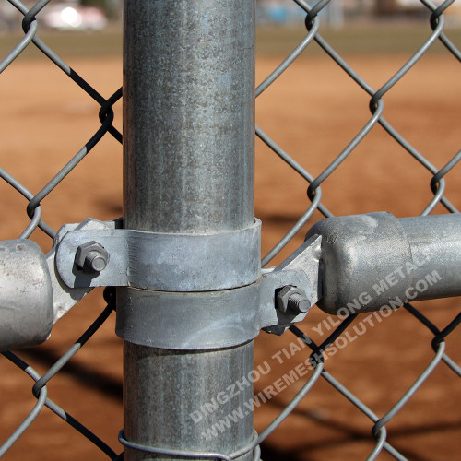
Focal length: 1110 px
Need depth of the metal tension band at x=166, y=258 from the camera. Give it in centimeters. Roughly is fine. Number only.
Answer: 51
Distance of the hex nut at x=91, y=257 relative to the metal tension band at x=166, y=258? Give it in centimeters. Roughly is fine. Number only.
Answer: 3
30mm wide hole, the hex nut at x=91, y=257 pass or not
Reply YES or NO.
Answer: YES
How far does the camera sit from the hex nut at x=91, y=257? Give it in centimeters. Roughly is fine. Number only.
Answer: 51
